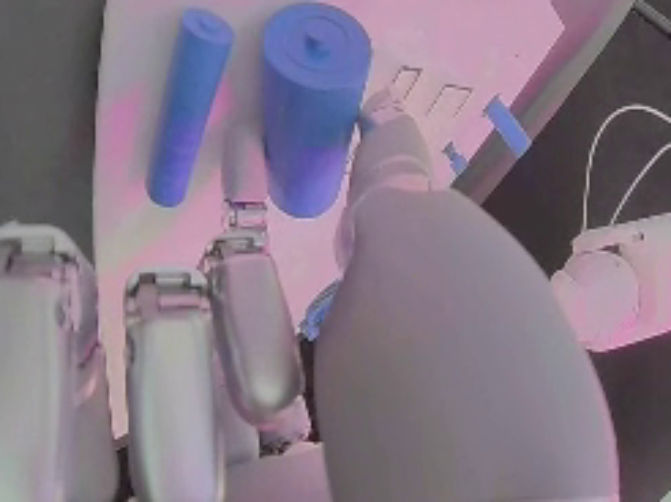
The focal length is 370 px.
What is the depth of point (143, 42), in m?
0.09
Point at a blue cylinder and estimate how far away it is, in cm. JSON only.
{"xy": [205, 42], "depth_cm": 8.1}
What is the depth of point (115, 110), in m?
0.09
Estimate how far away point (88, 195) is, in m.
0.11
